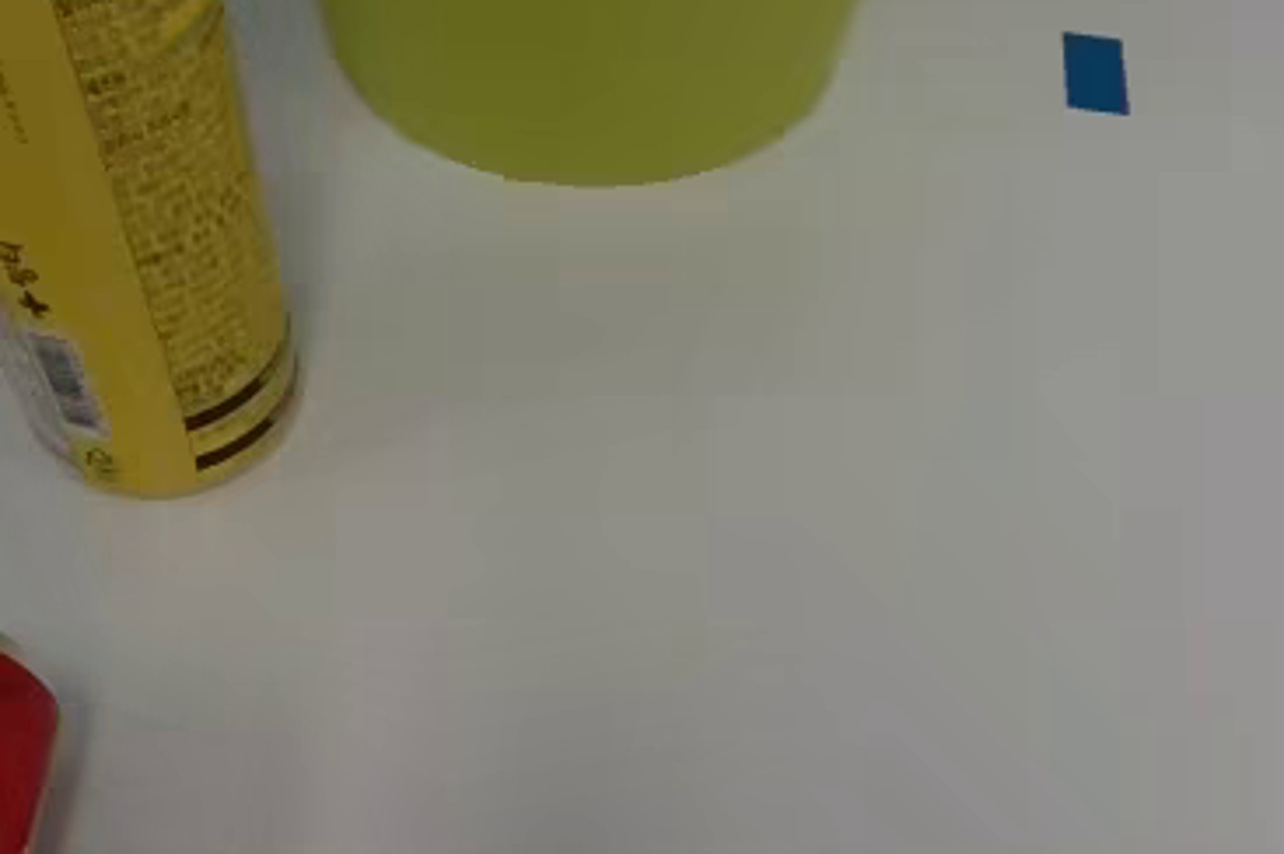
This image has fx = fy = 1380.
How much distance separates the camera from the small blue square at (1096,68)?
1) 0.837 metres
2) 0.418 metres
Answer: 2) 0.418 metres
